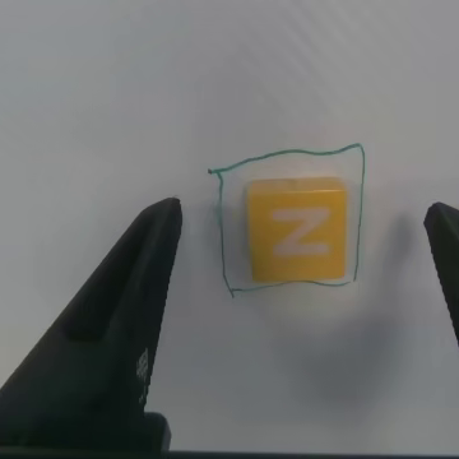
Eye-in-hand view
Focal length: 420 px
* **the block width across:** 3.0 cm.
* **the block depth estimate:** 12.4 cm.
